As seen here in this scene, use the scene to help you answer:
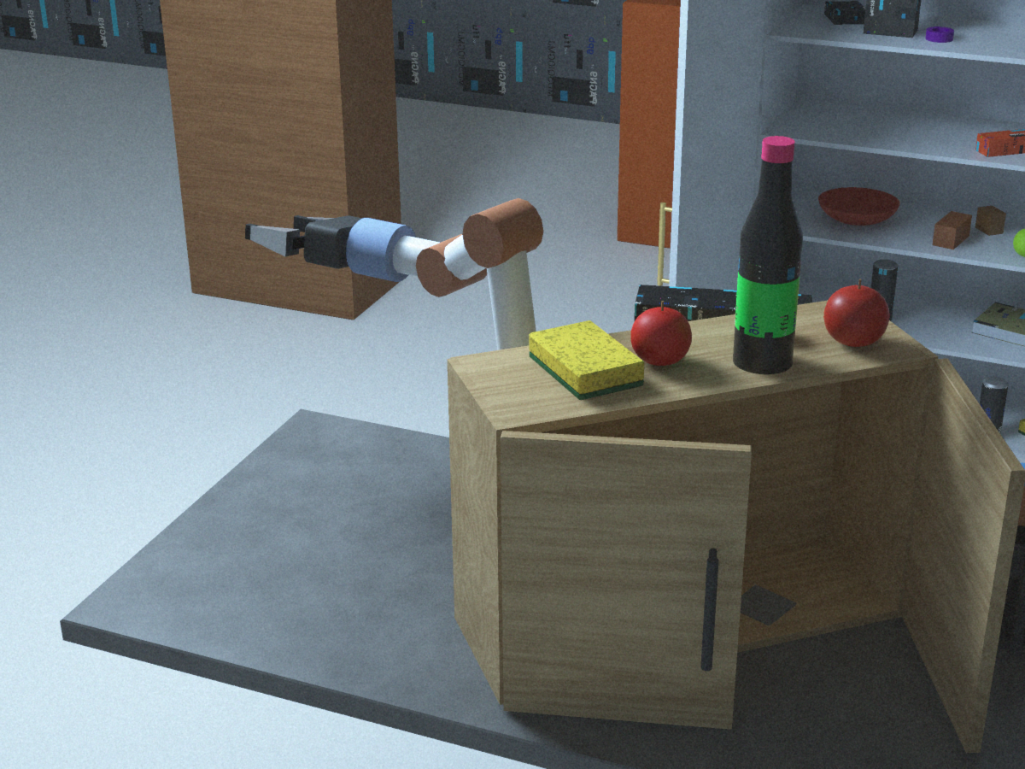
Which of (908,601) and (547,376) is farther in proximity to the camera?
(908,601)

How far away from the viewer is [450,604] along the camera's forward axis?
173.0 cm

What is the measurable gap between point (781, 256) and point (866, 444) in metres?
0.331

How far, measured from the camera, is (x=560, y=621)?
4.918ft

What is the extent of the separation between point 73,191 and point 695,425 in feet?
11.765

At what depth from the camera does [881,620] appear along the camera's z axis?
169.6cm

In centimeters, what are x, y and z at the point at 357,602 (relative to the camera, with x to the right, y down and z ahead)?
(-17.5, 24.6, 173.5)

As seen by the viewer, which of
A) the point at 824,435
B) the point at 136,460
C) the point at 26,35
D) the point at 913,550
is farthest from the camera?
the point at 26,35

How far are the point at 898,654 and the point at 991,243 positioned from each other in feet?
5.893

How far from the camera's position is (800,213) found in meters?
3.405

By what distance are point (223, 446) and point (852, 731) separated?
82.04 inches

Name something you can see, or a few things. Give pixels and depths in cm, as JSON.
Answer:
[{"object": "tile", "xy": [764, 605], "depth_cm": 170.4}]

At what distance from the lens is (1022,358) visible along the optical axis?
10.567 feet

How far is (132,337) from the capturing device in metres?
3.869

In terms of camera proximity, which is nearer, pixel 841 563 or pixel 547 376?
pixel 547 376

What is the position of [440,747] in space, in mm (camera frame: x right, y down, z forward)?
(-116, 582, 2467)

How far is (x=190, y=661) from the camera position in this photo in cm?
165.7

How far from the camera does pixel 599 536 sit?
57.06 inches
